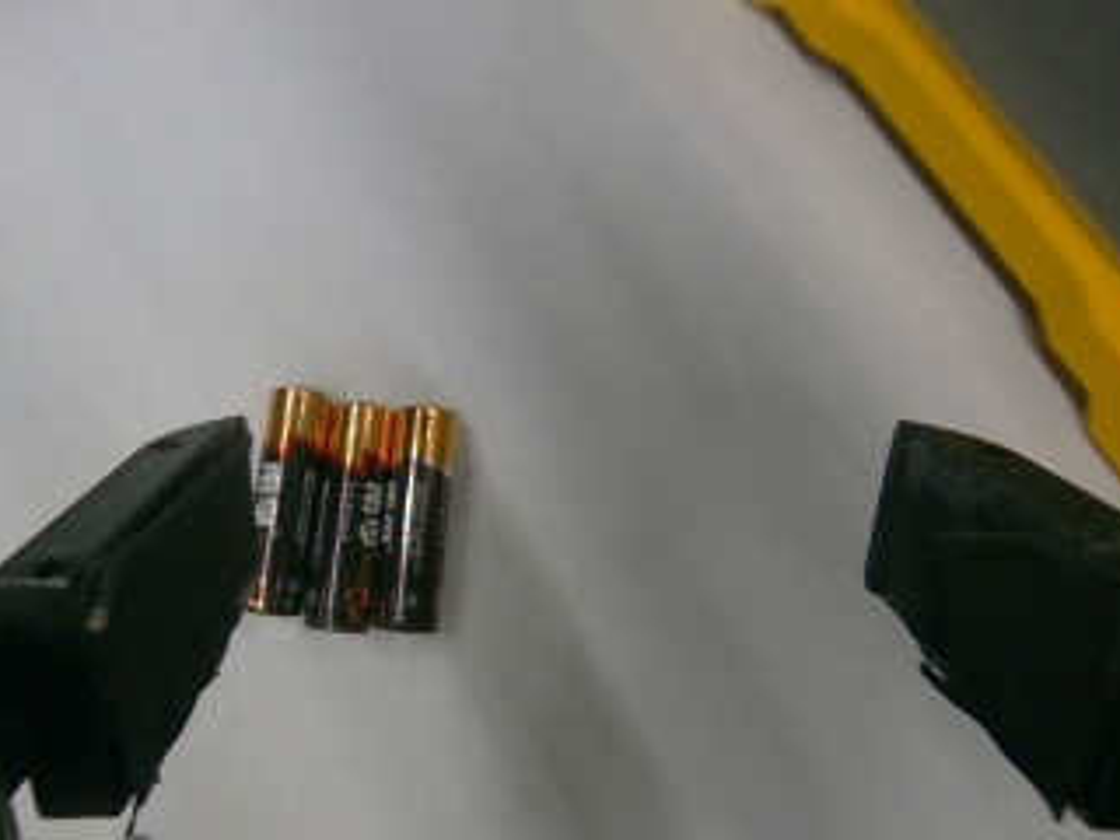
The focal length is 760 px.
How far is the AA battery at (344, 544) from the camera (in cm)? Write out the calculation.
Physical size ≈ 4.8 cm
Endpoints: (337, 627), (358, 404)
Apparent size = √((358 − 337)² + (627 − 404)²) = 224 px
Distance from the camera = focal length × physical size ÷ apparent size = 760 × 4.8 ÷ 224 = 16.3 cm
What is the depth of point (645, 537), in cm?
18.0
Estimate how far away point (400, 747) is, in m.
0.167
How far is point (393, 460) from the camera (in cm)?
16.8
